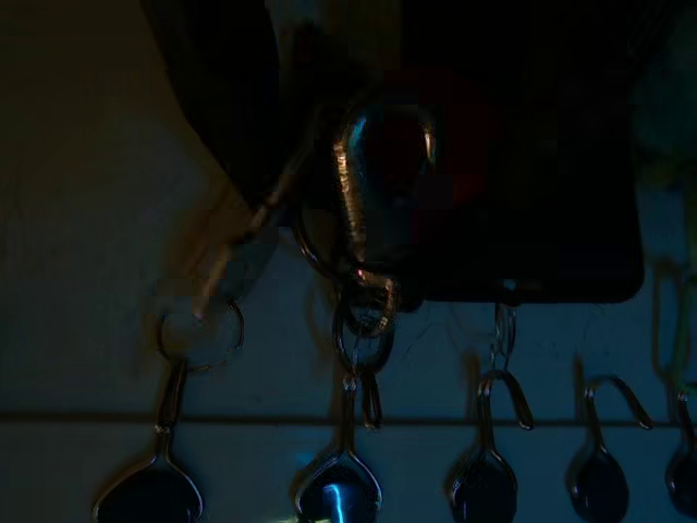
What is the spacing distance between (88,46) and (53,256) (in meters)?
0.045

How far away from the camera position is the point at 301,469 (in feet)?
0.327

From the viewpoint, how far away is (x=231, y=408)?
0.097 meters

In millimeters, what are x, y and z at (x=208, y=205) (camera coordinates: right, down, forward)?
(-31, -14, 96)

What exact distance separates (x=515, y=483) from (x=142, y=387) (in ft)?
0.316

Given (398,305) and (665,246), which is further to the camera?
(665,246)

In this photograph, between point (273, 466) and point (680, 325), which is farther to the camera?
point (680, 325)

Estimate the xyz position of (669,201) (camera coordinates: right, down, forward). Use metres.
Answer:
(0.109, -0.023, 0.146)

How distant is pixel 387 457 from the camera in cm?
10.8

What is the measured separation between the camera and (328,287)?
0.103 meters

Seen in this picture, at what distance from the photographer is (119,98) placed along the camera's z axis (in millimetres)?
92

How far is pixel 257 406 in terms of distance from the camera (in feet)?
0.322

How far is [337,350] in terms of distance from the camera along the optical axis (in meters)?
0.104

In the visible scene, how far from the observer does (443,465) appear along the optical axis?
111mm

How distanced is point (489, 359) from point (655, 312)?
0.066 m

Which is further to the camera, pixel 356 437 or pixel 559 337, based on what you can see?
pixel 559 337
